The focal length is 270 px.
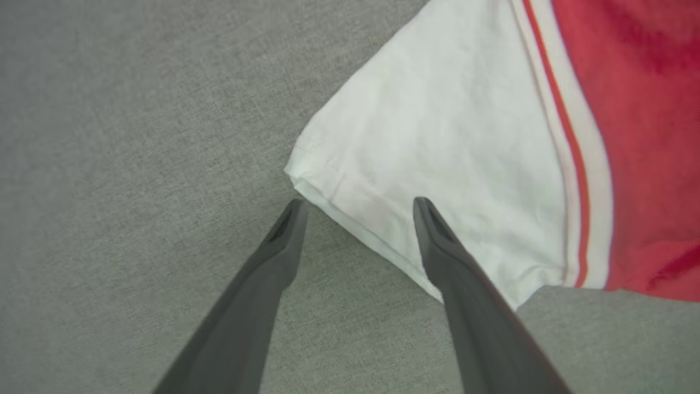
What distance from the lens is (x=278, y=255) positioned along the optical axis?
0.253ft

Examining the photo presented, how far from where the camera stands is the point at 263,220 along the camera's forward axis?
5.01 inches

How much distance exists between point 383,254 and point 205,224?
8.7cm

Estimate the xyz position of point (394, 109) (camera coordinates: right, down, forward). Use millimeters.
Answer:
(20, -34, 116)

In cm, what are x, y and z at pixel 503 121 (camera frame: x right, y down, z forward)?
(6.6, -2.9, 11.3)

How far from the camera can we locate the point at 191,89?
12.1cm

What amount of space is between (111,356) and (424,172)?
0.201 metres

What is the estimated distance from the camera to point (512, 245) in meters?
0.124

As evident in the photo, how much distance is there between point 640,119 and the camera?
114 mm

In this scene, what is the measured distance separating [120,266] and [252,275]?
0.115 meters

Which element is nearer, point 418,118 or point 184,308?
point 418,118

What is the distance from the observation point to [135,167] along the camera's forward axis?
0.415ft

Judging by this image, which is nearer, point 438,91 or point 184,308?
point 438,91

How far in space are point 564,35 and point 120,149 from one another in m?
0.207

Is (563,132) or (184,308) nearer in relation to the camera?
(563,132)

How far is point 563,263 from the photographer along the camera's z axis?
0.125 metres

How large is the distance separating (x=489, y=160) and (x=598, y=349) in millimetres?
127

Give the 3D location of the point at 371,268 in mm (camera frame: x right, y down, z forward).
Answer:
(11, 39, 129)

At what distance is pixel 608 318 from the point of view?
0.438ft

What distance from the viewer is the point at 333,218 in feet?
0.411

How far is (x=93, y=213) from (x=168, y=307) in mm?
61
